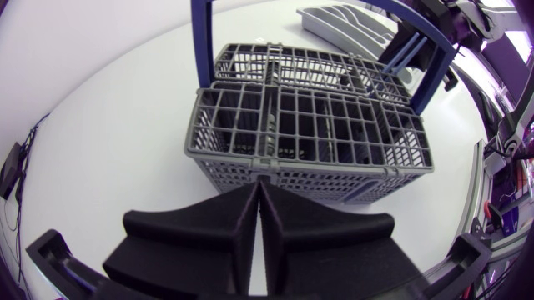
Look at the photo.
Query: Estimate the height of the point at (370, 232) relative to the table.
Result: 0.191 metres
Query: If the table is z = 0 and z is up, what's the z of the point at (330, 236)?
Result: 0.191 metres
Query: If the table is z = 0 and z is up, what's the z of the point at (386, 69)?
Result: 0.119 metres
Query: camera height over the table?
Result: 0.233 metres
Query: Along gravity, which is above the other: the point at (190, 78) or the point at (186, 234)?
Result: The point at (186, 234)
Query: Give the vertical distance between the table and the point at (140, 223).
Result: 0.191 metres
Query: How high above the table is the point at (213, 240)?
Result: 0.191 metres
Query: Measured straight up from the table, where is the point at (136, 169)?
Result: 0.000 metres
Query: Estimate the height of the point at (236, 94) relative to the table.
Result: 0.111 metres
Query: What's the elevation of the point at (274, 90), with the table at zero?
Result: 0.121 metres
